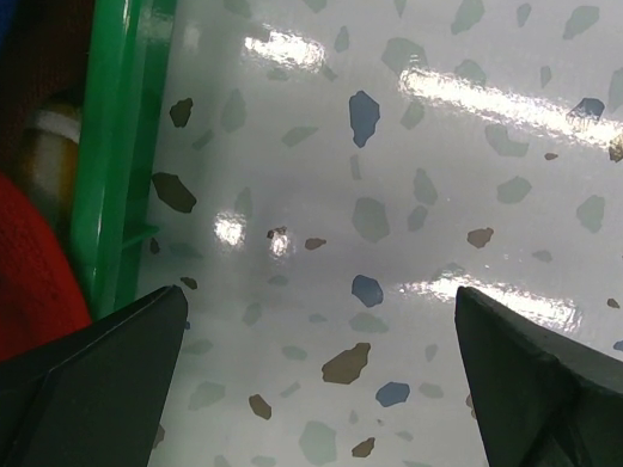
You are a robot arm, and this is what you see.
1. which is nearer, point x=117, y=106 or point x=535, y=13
point x=117, y=106
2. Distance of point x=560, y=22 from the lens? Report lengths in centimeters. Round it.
17 cm
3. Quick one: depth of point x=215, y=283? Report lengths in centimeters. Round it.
21 cm
